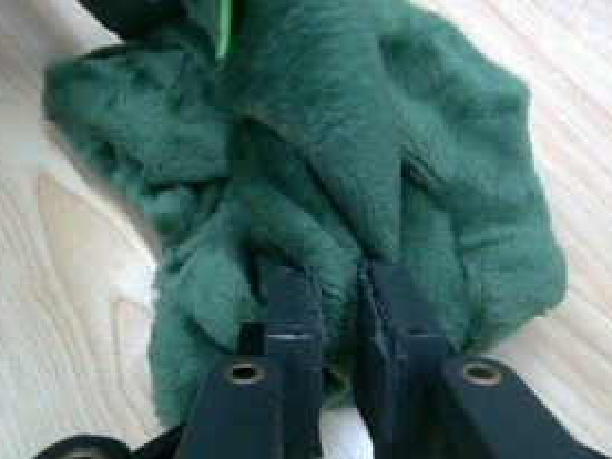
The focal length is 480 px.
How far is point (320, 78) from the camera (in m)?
0.09
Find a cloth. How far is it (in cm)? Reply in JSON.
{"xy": [315, 149], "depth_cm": 9.3}
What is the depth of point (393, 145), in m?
0.10
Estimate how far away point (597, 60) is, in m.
0.21
